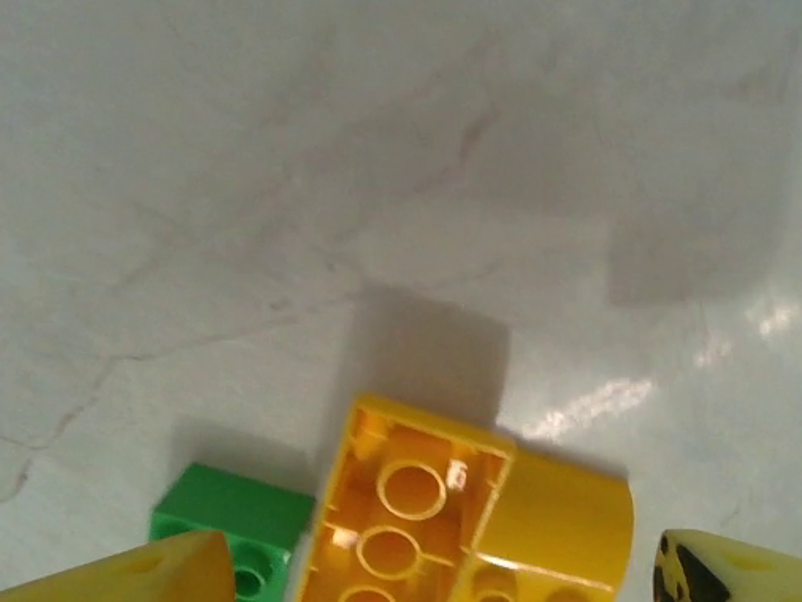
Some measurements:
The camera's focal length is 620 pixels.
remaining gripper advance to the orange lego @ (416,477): 30 mm
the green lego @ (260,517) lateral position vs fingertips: 40 mm left
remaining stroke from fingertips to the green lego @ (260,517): 38 mm
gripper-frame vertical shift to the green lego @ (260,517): 27 mm down
